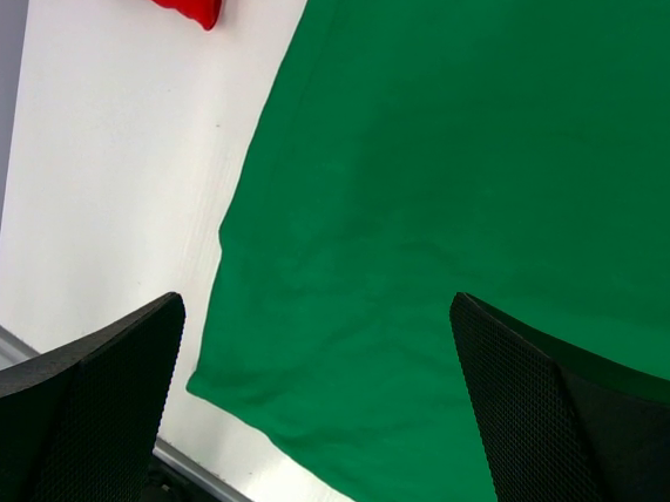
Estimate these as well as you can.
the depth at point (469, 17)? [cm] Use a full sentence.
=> Seen from the camera, point (469, 17) lies at a depth of 27.4 cm.
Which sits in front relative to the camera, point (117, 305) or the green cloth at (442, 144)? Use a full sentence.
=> Of the green cloth at (442, 144) and point (117, 305), the one nearer the lens is the green cloth at (442, 144).
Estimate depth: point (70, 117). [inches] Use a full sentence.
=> In this image, the depth of point (70, 117) is roughly 16.1 in.
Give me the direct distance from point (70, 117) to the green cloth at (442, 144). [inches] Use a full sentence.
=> A straight line from point (70, 117) to the green cloth at (442, 144) would be 13.2 in long.
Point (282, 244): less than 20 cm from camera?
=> No
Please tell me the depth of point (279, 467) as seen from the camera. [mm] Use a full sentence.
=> Measured from the camera, point (279, 467) is 378 mm away.
